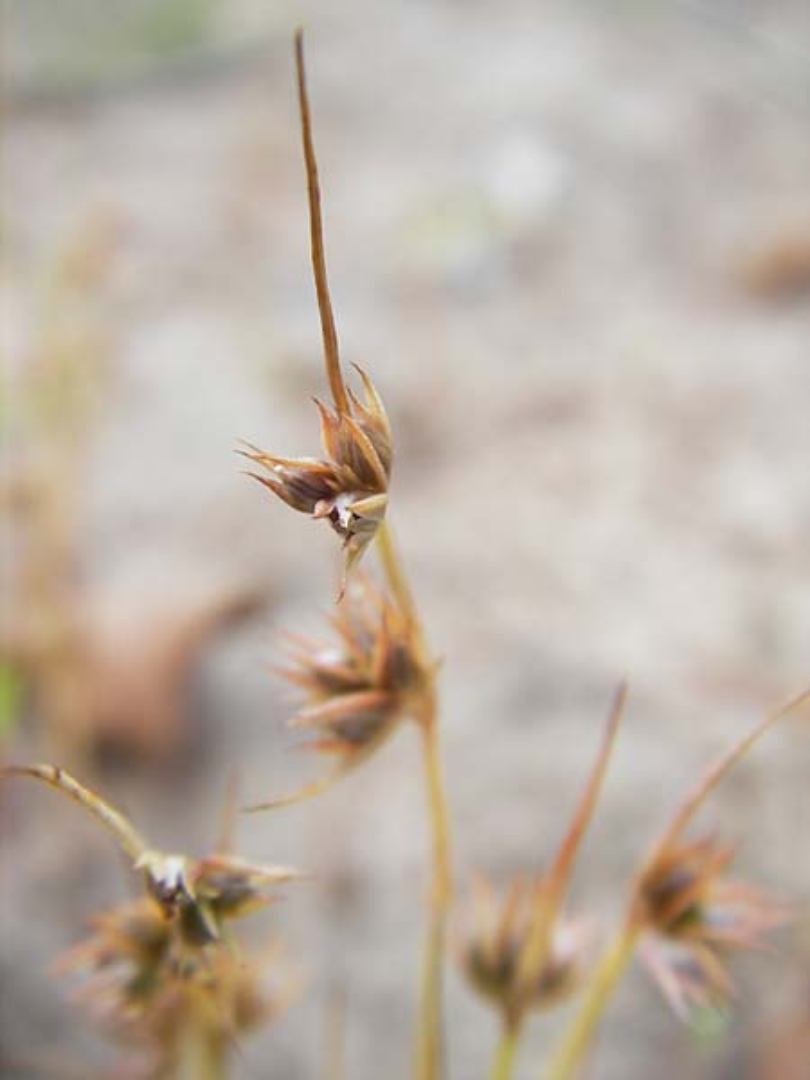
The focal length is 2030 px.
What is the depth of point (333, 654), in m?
0.089
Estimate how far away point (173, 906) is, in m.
0.081
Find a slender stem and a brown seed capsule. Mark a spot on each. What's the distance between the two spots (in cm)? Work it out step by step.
Slender stem: pixel (317, 236), depth ~ 7.0 cm
Brown seed capsule: pixel (357, 683), depth ~ 8.8 cm
Offset in the image plane ~ 1.7 cm
Depth offset = 8.8 - 7.0 = 1.8 cm
Distance = sqrt(offset in the image plane**2 + depth offset**2) = sqrt(1.7**2 + 1.8**2) = 2.5 cm
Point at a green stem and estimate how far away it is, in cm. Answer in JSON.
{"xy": [436, 834], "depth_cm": 8.9}
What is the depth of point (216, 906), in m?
0.083
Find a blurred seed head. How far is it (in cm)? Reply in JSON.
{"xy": [164, 985], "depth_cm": 9.1}
